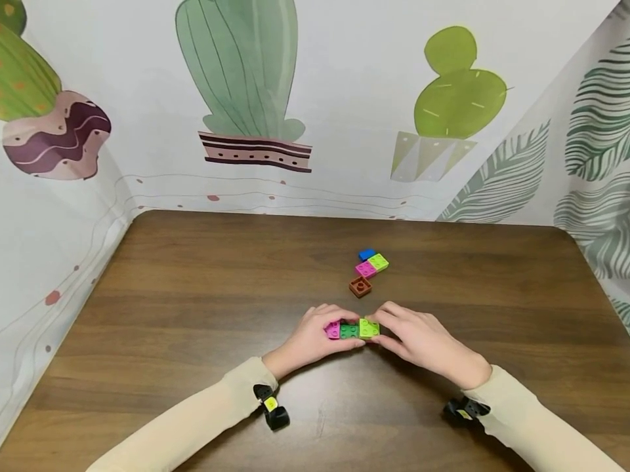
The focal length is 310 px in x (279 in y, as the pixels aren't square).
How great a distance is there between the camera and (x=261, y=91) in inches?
17.30

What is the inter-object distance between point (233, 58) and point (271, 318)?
1.488 ft

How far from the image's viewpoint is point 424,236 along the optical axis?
69.2 cm

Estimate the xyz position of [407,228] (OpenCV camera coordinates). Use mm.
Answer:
(216, -18, 707)

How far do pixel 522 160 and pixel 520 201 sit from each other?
0.14 m

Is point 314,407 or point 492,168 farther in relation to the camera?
point 492,168

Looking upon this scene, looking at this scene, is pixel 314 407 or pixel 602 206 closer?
pixel 314 407

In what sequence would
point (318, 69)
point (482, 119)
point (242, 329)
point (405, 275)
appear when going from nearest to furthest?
point (318, 69) → point (482, 119) → point (242, 329) → point (405, 275)

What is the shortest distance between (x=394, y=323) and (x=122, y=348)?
0.46m

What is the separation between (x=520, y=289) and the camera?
0.59m

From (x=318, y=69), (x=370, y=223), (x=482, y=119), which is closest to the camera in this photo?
(x=318, y=69)

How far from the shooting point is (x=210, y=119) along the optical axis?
48.8 cm

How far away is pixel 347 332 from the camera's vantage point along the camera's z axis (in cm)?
53.0

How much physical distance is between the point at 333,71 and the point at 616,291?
0.68 meters

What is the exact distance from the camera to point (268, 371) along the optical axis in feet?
1.47

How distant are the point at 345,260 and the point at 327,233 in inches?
3.54

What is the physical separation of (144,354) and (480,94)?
2.230 feet

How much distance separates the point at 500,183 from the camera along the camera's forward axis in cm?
58.0

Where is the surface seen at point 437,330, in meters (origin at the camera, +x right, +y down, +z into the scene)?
(0.174, 0.149, 0.429)

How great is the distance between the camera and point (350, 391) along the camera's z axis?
48.5 centimetres

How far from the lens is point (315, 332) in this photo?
48.1cm

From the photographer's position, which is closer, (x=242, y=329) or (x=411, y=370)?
(x=411, y=370)

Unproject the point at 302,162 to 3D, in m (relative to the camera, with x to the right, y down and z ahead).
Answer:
(-0.022, -0.146, 0.555)
